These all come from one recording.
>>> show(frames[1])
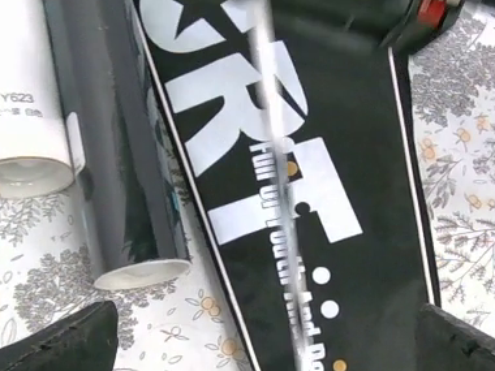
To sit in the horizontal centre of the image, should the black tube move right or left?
right
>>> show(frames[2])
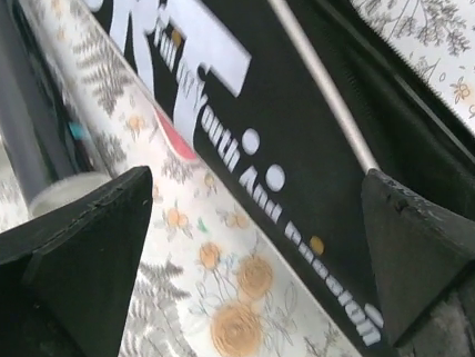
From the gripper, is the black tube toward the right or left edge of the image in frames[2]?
left
